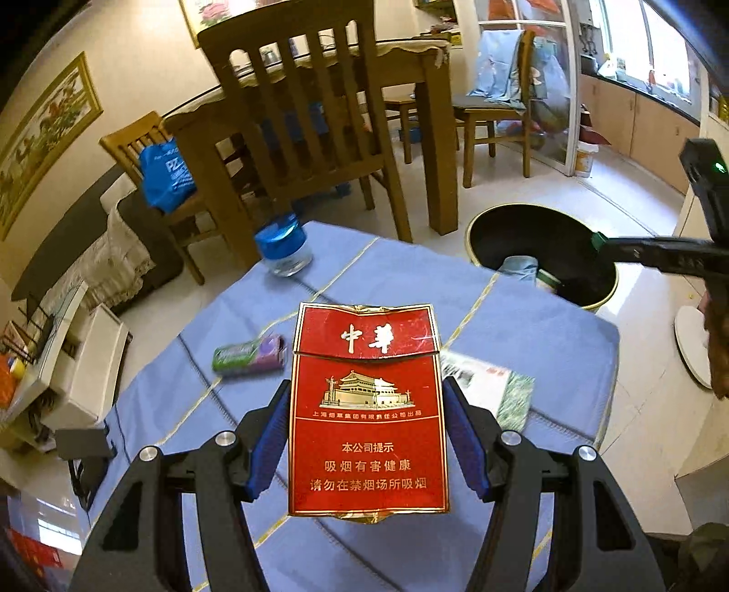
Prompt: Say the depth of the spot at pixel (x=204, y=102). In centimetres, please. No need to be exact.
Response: It's 45 centimetres away.

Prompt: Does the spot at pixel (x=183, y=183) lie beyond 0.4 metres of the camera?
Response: yes

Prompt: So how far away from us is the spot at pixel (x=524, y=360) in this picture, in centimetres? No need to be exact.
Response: Looks like 21 centimetres.

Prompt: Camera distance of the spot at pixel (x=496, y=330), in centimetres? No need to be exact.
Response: That's 24 centimetres.

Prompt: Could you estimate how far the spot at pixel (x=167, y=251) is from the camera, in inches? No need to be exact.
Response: Its depth is about 49 inches.

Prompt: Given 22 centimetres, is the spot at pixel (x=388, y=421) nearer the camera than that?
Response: yes

